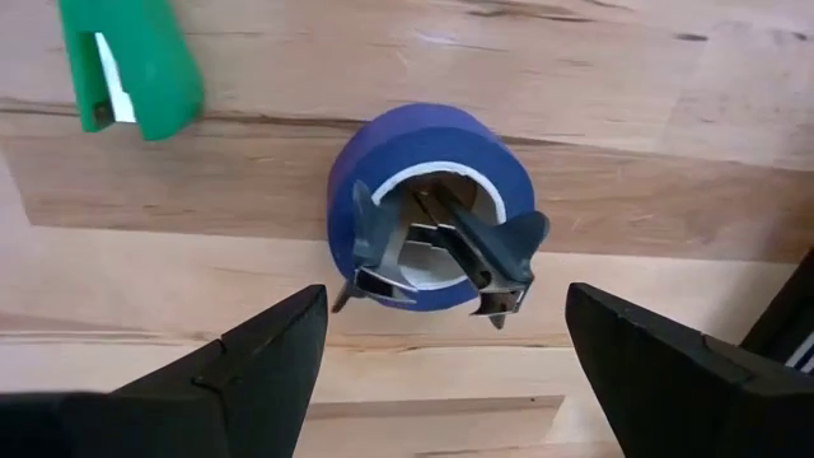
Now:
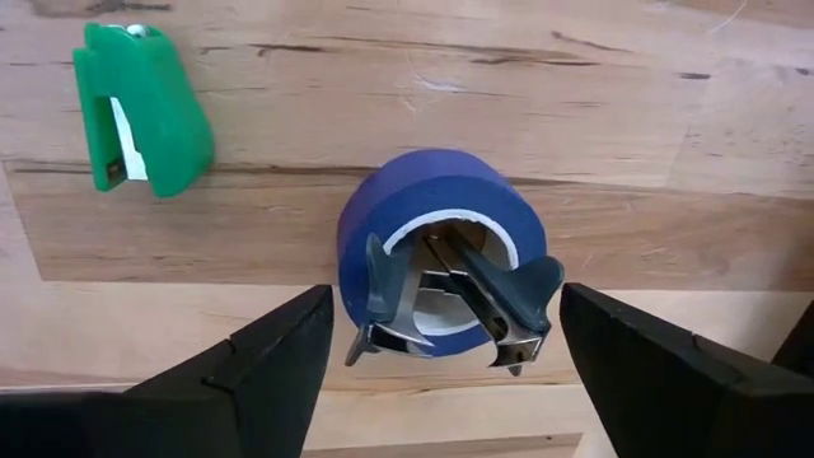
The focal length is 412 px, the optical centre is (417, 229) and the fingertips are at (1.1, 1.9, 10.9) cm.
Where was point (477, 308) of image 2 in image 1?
[464, 263]
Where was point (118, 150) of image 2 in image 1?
[105, 90]
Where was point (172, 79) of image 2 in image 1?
[159, 19]
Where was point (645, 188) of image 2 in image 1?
[636, 153]
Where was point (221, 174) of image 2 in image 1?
[212, 122]
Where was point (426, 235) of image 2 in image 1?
[416, 191]
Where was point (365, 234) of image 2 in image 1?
[352, 181]
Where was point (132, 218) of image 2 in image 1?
[122, 163]
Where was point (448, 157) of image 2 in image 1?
[439, 111]
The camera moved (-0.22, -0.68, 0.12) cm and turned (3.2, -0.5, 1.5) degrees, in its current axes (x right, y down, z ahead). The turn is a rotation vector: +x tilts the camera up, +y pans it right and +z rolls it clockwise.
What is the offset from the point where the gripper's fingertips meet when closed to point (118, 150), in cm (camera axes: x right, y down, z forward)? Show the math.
Same point in image 1: (105, 90)
Lens distortion: small
With the camera's turn undone = (105, 90) rotated by (-3.2, 0.5, -1.5) degrees = (113, 124)
Shift in y = 124 - 150 = -26 px
Pixels from centre = 124 - 229 = -105 px
Depth = (focal length × move down - pixels from centre × move ahead) / shift = (412 × (-0.68) - (-105) × 0.12) / (-26) = (-280.16 - (-12.6)) / (-26) = -267.56 / (-26) = 10.3 cm
Right of the camera = (x - centre x) × depth / focal length = (118 - 417) × 10.3 / 412 = -7.5 cm
Down from the camera = (y - centre y) × depth / focal length = (150 - 229) × 10.3 / 412 = -2.0 cm
From the fingertips = (right, down, depth) - fingertips = (-7.5, -2.0, 10.3) - (1.1, 1.9, 10.9) = (-8.6, -3.9, -0.6) cm
Would closing now pinch that exact spot? no
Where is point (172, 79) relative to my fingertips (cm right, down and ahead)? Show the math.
Same point in image 1: (159, 19)
Lens distortion: small
With the camera's turn undone = (159, 19) rotated by (-3.2, 0.5, -1.5) degrees = (166, 55)
Shift in y = 55 - 79 = -24 px
Pixels from centre = 55 - 229 = -174 px
Depth = (focal length × move down - pixels from centre × move ahead) / shift = (412 × (-0.68) - (-174) × 0.12) / (-24) = (-280.16 - (-20.88)) / (-24) = -259.28 / (-24) = 10.8 cm
Right of the camera = (x - centre x) × depth / focal length = (172 - 417) × 10.8 / 412 = -6.4 cm
Down from the camera = (y - centre y) × depth / focal length = (79 - 229) × 10.8 / 412 = -3.9 cm
From the fingertips = (right, down, depth) - fingertips = (-6.4, -3.9, 10.8) - (1.1, 1.9, 10.9) = (-7.5, -5.8, -0.1) cm
Would closing now pinch that exact spot? no
